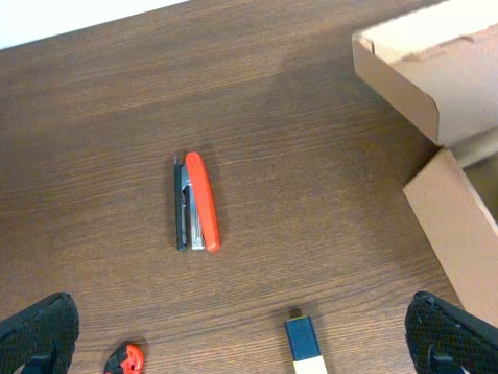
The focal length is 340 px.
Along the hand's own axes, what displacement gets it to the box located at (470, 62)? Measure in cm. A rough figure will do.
20 cm to the right, 4 cm up, 25 cm forward
